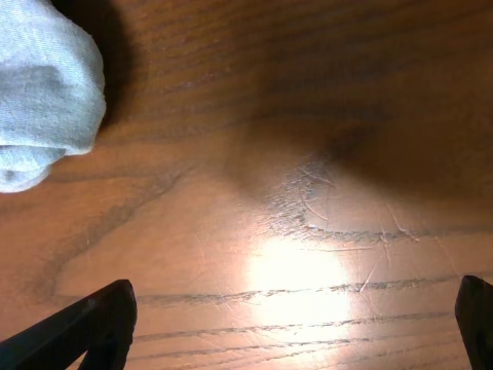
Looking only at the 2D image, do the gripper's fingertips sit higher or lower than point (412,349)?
Higher
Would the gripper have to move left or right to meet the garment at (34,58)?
Left
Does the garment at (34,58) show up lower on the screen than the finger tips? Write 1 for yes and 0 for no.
0
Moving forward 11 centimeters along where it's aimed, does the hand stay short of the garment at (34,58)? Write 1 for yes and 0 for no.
0
